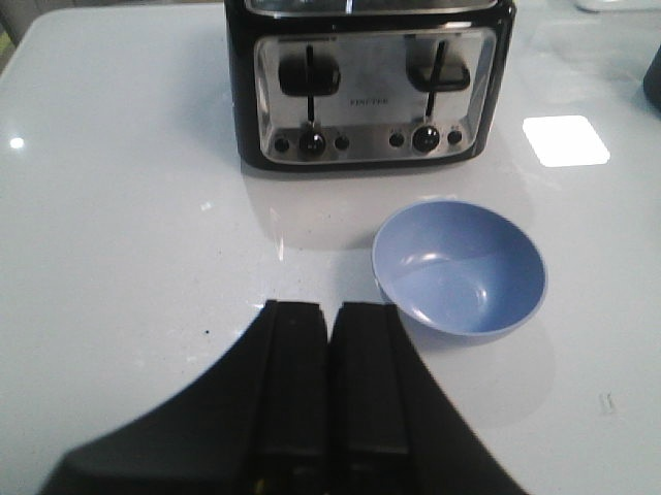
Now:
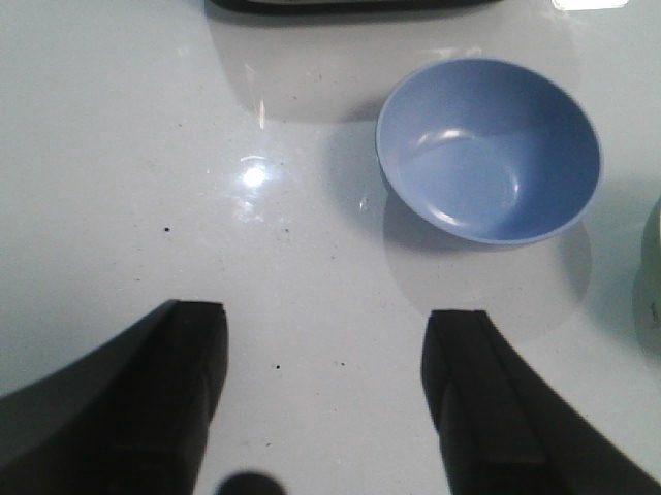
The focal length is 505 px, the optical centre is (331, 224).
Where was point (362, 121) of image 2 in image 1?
[361, 248]
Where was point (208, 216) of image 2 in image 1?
[239, 321]
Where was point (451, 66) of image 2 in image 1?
[427, 206]
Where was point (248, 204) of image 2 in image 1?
hidden
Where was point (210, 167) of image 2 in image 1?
[242, 284]
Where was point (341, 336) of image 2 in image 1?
hidden
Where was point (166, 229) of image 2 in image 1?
[206, 332]
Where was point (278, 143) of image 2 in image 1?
[296, 265]
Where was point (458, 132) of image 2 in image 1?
[436, 255]
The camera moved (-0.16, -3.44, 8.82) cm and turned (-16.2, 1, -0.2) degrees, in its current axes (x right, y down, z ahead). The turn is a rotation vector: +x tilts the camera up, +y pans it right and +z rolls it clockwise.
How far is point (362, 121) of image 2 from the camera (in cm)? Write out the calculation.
Same point in image 1: (361, 248)
Lens distortion: small
Without the rotation = (361, 248) rotated by (16.2, -1, 0.2) degrees = (353, 103)
Parallax in y = 103 - 121 = -18 px
Pixels from centre = 103 - 224 = -121 px
Depth = (focal length × move down - pixels from centre × move ahead) / parallax = (505 × (-3.44) - (-121) × 8.82) / (-18) = (-1737.2 - (-1067.22)) / (-18) = -669.98 / (-18) = 37.2 cm
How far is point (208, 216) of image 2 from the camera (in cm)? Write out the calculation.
Same point in image 1: (239, 321)
Lens distortion: small
Without the rotation = (239, 321) rotated by (16.2, -1, 0.2) degrees = (231, 177)
Parallax in y = 177 - 216 = -39 px
Pixels from centre = 177 - 224 = -47 px
Depth = (focal length × move down - pixels from centre × move ahead) / parallax = (505 × (-3.44) - (-47) × 8.82) / (-39) = (-1737.2 - (-414.54)) / (-39) = -1322.66 / (-39) = 33.9 cm
